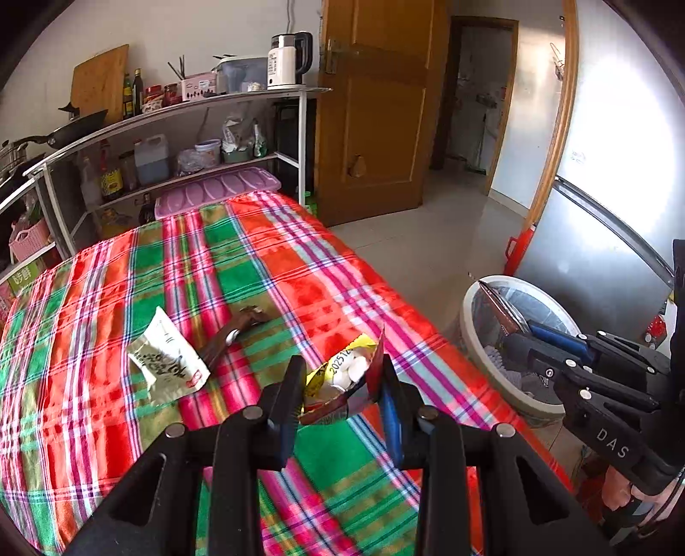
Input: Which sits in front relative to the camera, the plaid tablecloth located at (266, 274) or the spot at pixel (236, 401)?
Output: Pretty sure it's the spot at pixel (236, 401).
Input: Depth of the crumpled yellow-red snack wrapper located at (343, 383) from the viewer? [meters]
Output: The depth is 0.099 meters.
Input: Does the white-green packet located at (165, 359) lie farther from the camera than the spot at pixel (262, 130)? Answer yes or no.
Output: no
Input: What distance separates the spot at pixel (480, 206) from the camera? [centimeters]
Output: The camera is 190.9 centimeters from the spot at pixel (480, 206).
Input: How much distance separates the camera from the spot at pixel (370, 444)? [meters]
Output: 0.150 meters.
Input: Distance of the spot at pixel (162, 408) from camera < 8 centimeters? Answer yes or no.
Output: no
